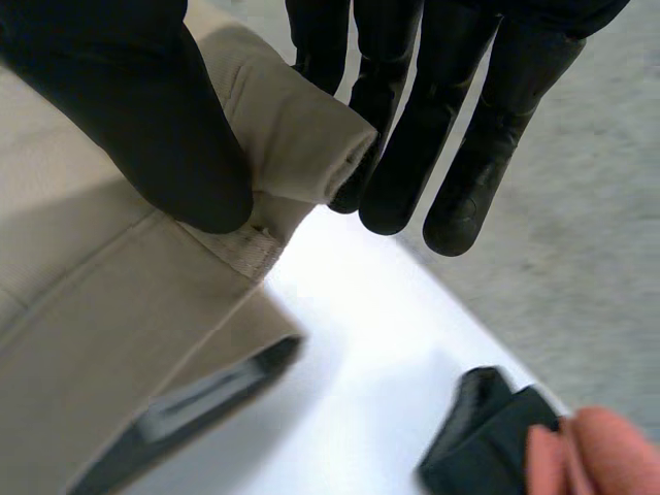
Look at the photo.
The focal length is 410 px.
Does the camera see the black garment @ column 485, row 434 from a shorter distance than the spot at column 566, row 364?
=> yes
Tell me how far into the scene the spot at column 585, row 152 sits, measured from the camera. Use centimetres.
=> ~51.1 centimetres
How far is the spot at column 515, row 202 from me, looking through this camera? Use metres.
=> ~0.555 metres
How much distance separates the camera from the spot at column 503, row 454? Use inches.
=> ~10.4 inches
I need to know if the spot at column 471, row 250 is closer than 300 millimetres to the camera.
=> no
